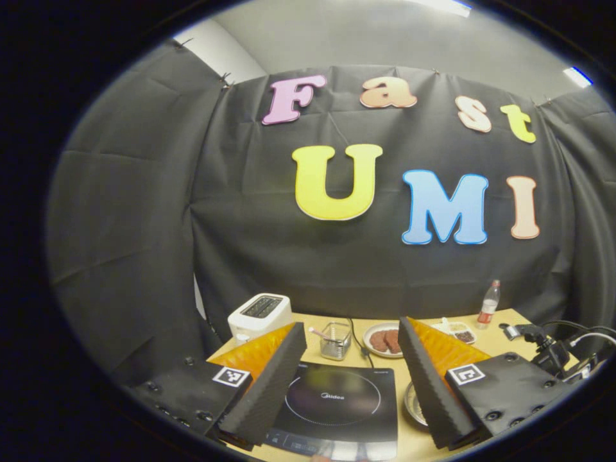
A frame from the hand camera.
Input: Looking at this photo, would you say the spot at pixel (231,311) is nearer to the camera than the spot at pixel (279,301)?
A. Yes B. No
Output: B.
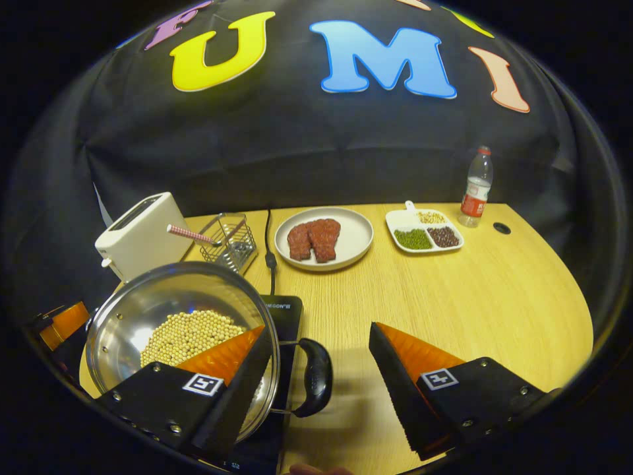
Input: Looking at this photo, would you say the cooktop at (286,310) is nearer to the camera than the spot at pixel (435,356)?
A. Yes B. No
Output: B.
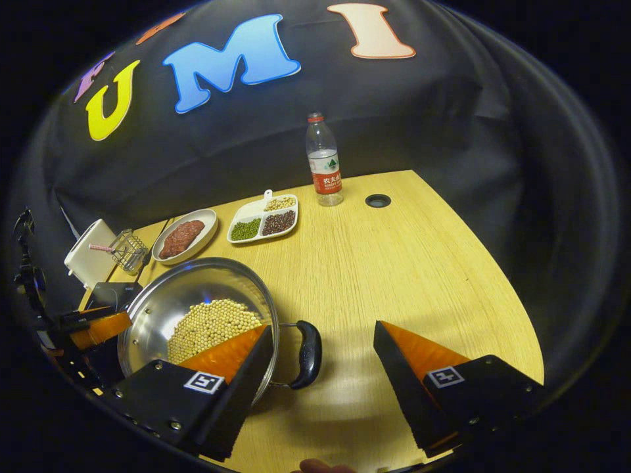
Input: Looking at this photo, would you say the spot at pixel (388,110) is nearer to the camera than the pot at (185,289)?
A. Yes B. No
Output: B.
